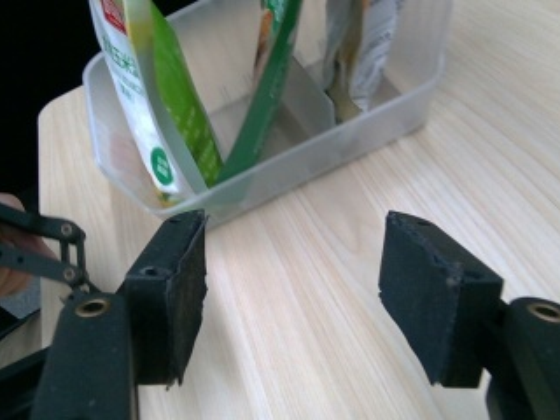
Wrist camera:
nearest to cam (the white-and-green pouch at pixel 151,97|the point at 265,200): white-and-green pouch at pixel 151,97
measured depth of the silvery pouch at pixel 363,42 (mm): 253
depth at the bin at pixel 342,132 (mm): 252
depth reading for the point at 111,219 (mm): 320
